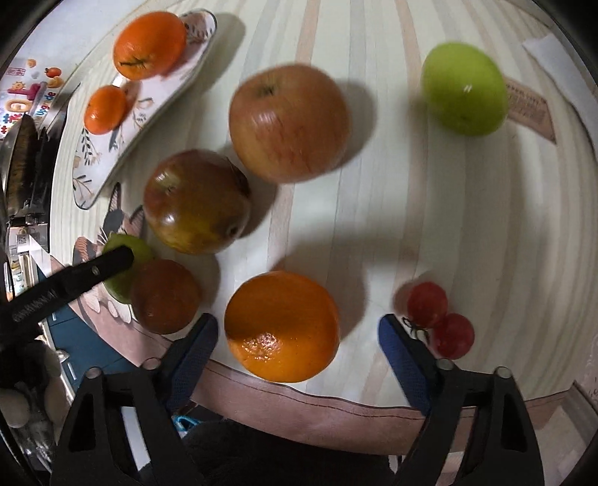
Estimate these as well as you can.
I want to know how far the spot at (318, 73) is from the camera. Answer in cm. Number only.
8.2

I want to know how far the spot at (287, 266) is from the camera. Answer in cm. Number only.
14.8

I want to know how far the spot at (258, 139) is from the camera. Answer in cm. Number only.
9.1

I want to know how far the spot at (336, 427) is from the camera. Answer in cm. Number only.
15.1

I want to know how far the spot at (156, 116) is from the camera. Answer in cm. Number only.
14.4

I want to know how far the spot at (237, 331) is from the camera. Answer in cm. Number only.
11.2

